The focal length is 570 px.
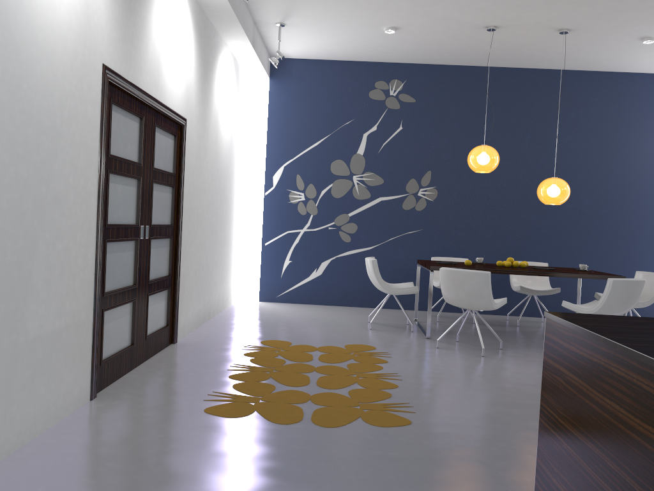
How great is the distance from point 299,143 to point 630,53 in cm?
441

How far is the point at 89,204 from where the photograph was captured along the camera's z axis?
3.34m

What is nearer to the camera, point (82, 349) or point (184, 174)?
point (82, 349)

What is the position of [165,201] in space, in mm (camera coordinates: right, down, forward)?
(-1381, -373, 4832)

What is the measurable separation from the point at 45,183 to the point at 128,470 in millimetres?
1455

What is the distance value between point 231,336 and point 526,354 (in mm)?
2905

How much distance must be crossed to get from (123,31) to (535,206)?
241 inches

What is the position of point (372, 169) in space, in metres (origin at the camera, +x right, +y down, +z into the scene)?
(0.65, -1.08, 8.07)

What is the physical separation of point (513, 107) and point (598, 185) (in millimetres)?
1627

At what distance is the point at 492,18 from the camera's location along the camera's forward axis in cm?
618

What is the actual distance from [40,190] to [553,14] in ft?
17.8

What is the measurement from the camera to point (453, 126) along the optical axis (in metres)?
8.02

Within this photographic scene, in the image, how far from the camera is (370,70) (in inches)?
316

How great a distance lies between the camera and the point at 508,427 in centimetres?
341

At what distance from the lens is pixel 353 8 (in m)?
6.11

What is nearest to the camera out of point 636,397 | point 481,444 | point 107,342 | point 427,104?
point 636,397

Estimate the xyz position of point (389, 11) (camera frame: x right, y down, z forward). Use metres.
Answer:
(0.68, -2.53, 6.13)

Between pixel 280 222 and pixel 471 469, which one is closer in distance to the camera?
pixel 471 469

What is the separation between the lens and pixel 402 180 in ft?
26.5

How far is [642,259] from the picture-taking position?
7979mm

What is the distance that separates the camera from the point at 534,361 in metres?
5.23

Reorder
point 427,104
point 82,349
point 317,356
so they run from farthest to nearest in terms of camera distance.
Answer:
point 427,104
point 317,356
point 82,349
